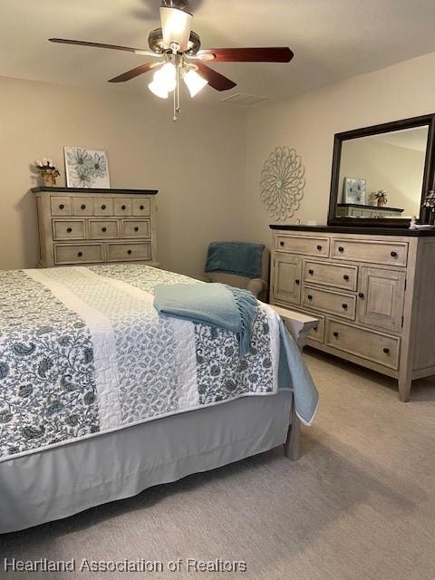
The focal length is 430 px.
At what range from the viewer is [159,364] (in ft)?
5.58

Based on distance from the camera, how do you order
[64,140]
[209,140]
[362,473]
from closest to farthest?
[362,473], [64,140], [209,140]

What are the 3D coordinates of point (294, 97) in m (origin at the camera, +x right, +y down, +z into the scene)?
(0.78, -1.97, 4.36)

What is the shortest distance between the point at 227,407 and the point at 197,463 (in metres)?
0.28

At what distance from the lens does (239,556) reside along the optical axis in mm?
1561

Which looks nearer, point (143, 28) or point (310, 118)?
point (143, 28)

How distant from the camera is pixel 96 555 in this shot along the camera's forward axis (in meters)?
1.55

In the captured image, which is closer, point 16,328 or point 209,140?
point 16,328

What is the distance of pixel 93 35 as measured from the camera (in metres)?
2.88

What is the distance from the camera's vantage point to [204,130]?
483 cm

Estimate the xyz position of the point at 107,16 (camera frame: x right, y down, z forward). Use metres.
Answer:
(-0.67, -1.66, 2.60)

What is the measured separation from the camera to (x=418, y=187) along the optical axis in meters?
3.23

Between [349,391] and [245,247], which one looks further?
[245,247]

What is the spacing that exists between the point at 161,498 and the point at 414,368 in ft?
6.36

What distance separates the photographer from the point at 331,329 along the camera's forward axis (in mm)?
3416

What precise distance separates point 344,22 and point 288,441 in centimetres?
250

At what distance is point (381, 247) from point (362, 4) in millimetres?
1462

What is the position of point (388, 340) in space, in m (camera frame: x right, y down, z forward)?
(1.19, 0.35, 2.96)

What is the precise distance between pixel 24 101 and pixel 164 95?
1968 mm

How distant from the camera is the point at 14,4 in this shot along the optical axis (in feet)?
8.00

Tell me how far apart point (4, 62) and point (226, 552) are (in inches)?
148

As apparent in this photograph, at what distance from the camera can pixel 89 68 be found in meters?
3.53

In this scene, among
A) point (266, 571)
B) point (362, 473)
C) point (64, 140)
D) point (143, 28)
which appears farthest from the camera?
point (64, 140)
